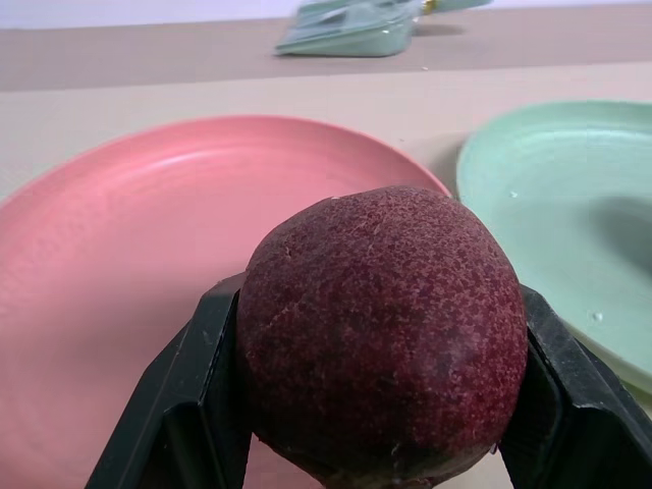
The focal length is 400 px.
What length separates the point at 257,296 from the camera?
0.068 meters

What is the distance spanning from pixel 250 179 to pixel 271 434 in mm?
171

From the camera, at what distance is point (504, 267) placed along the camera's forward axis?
2.76 inches

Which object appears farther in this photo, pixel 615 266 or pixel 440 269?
pixel 615 266

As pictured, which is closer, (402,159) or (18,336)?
(18,336)

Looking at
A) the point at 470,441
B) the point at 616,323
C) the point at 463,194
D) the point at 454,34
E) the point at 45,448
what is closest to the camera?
the point at 470,441

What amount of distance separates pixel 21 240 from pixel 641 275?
0.262m

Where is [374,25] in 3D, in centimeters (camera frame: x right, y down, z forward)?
(4.8, -21.7, 39.2)

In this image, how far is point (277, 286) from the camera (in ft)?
0.216

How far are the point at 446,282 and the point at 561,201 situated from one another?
0.176m

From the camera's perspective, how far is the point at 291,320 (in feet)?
0.203

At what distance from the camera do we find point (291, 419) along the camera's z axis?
61 mm

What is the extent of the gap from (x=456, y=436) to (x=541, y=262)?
0.137 m

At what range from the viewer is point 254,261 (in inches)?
2.97

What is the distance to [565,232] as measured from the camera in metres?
0.185

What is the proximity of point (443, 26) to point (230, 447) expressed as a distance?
18.56 inches

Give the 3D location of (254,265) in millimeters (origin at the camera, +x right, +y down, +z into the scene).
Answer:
(-13, 4, 74)

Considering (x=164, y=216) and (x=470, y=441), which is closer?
(x=470, y=441)

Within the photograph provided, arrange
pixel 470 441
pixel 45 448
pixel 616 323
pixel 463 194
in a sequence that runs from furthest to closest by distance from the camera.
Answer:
pixel 463 194 → pixel 616 323 → pixel 45 448 → pixel 470 441

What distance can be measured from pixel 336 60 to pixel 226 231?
0.787 ft

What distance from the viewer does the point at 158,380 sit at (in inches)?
2.44

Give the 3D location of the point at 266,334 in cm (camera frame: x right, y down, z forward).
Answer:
(-0.9, 1.4, 6.4)

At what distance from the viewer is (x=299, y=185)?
0.214 meters
